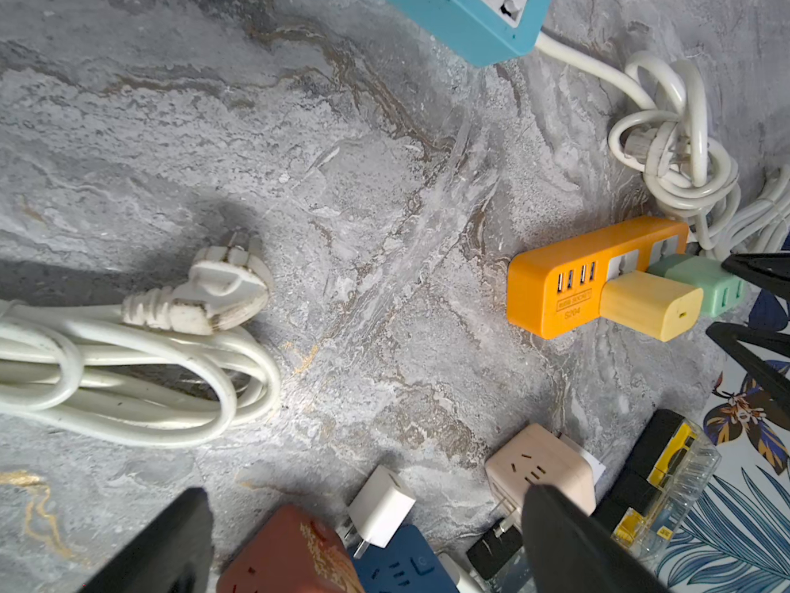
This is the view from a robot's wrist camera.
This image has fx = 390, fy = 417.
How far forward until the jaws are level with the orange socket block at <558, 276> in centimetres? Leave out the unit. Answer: 16
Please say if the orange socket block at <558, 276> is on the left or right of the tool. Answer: right
